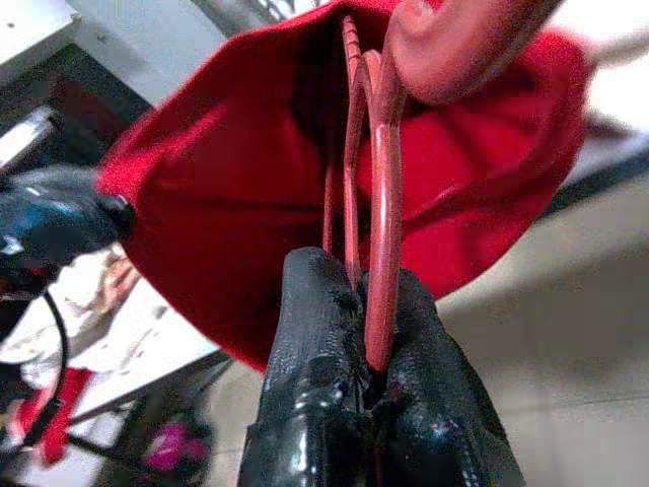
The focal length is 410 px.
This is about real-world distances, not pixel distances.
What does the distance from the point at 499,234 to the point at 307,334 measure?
142 mm

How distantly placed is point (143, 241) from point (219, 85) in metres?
0.068

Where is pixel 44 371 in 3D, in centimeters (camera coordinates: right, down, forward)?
(-47.2, 21.8, 66.7)

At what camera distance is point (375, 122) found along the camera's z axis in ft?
0.210

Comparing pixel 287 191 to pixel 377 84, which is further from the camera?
pixel 287 191

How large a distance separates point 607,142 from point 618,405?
2.566 feet

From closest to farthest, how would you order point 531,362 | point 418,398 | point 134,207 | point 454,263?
1. point 418,398
2. point 134,207
3. point 454,263
4. point 531,362

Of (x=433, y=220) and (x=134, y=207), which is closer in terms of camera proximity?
(x=134, y=207)

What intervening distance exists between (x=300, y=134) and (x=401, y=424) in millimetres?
166

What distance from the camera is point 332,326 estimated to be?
0.206 ft

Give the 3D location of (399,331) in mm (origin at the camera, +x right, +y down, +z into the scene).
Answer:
(11, 15, 65)

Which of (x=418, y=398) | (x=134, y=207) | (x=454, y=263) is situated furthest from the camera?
(x=454, y=263)

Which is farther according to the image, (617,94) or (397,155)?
(617,94)

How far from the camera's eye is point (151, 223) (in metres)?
0.156

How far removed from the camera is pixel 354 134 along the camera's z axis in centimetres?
12.7

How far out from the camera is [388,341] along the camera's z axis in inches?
2.37

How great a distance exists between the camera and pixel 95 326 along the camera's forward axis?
66.4 cm

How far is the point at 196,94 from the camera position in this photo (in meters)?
0.155

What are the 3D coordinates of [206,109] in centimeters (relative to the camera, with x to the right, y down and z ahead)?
(-4.8, -5.2, 16.1)

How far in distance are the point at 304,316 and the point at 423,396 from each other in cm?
2.1

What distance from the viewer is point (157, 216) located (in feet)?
0.517

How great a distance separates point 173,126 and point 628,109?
17.0cm

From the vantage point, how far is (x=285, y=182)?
0.202 metres
